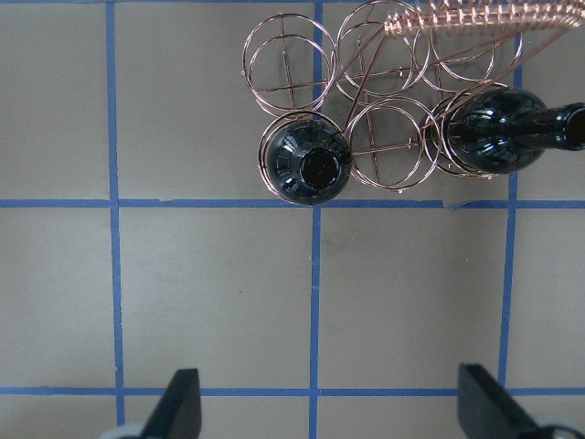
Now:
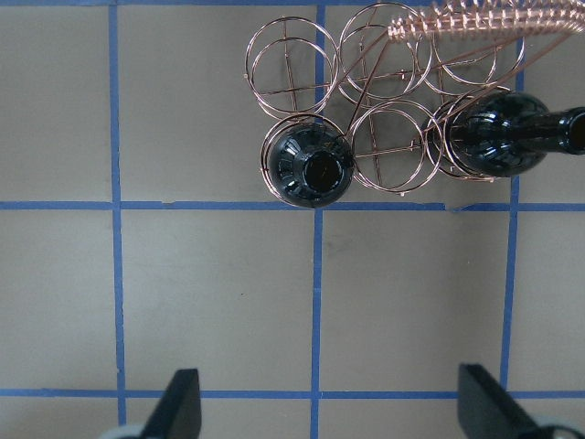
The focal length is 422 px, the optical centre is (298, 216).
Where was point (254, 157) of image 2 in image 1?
[252, 155]
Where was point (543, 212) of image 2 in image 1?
[541, 209]
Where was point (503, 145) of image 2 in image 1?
[500, 142]
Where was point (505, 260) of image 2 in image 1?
[504, 257]
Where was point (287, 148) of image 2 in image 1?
[284, 145]
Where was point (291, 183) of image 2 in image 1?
[288, 180]
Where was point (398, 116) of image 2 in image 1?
[395, 113]
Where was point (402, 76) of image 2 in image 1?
[400, 73]
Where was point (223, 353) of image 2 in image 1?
[222, 351]
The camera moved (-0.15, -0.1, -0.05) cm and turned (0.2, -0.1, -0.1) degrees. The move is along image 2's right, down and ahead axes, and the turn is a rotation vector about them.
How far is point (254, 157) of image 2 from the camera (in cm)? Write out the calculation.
Match in image 1: (252, 155)
Lens distortion: small
Corrected for the turn = (252, 155) rotated by (-0.2, 0.1, 0.1) degrees = (253, 156)
Disparity in x = 253 - 254 = -1 px, too small to triangulate
Depth ~ 50.2 cm
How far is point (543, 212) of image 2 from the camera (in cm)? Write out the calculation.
Match in image 1: (541, 209)
Lens distortion: small
Corrected for the turn = (541, 209) rotated by (-0.2, 0.1, 0.1) degrees = (542, 211)
Disparity in x = 542 - 543 = -1 px, too small to triangulate
Depth ~ 51.0 cm
